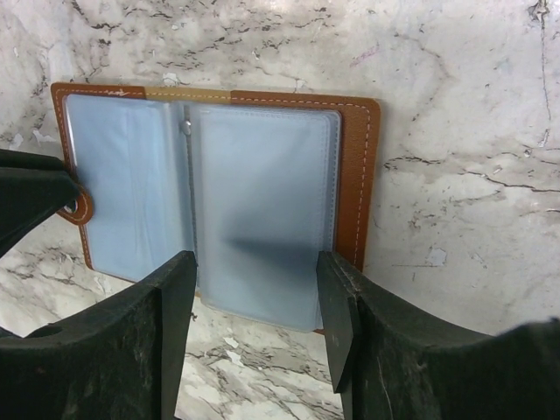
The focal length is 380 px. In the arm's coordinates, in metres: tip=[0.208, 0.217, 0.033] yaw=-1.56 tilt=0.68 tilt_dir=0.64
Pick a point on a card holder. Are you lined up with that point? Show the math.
Card holder: pixel (224, 175)
Where the gripper would land if it went straight down: (273, 245)
Error right in the image ≈ -0.022 m
Error up in the image ≈ 0.028 m
Image right, in the arm's axes = (cos(yaw), sin(yaw)) = (cos(-1.56), sin(-1.56)) = (0.011, -1.000)
Image up, in the arm's axes = (-sin(yaw), cos(yaw)) = (1.000, 0.011)
Move = error right * image right + error up * image up = -0.022 * (0.011, -1.000) + 0.028 * (1.000, 0.011) = (0.028, 0.022) m
Goal = tip + move = (0.208, 0.217) + (0.028, 0.022) = (0.236, 0.239) m
Length of the move = sqrt(0.028^2 + 0.022^2) = 0.036 m
Lined up (within 0.02 m)? 0.036 >= 0.02, so no
